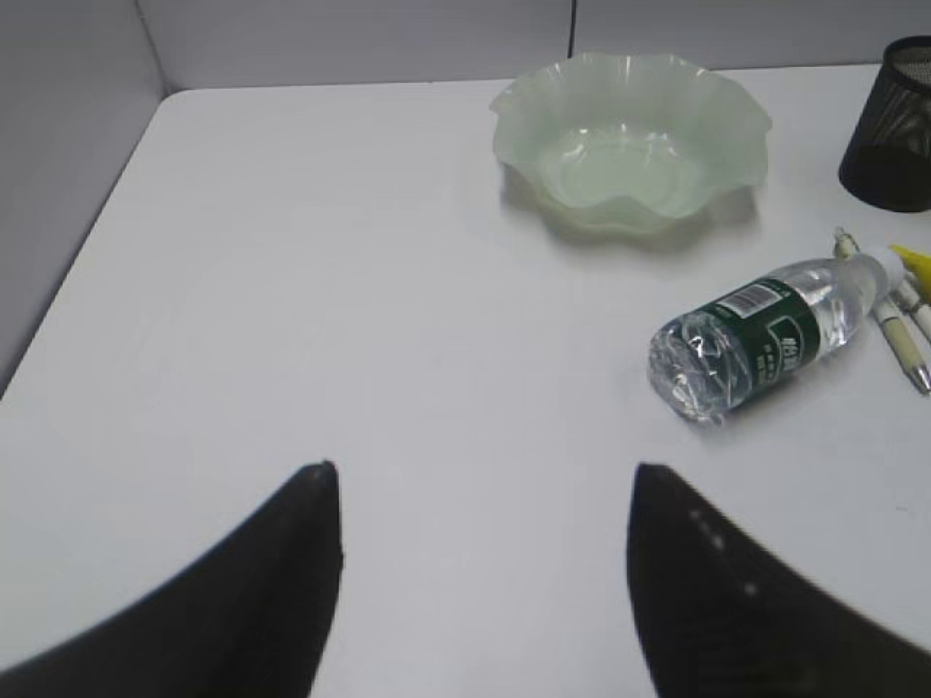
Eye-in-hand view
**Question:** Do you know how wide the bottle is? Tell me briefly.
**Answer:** Somewhere near 0.056 meters.

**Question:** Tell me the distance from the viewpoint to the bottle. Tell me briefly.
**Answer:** 0.394 meters, roughly.

